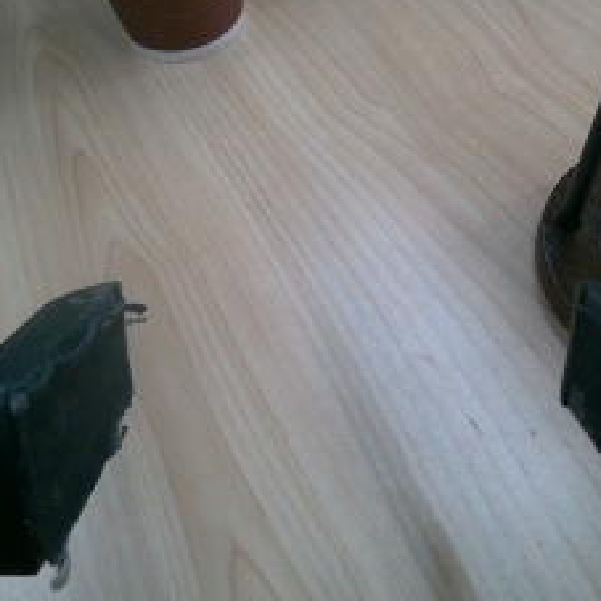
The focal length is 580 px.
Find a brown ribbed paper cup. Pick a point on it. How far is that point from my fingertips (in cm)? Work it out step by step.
Where the fingertips would meet: pixel (345, 316), depth ≈ 11.2 cm
Brown ribbed paper cup: pixel (176, 1), depth ≈ 26.7 cm
Forward = object depth - fingertip depth = 26.7 - 11.2 = 15.5 cm
Right of the fingertips ≈ -6.7 cm
Down from the fingertips ≈ -13.8 cm
Distance = √(forward² + right² + down²) = √(15.5² + (-6.7)² + (-13.8)²) = 21.8 cm
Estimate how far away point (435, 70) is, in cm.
26.5
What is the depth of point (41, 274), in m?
0.227
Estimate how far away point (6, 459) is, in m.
0.062
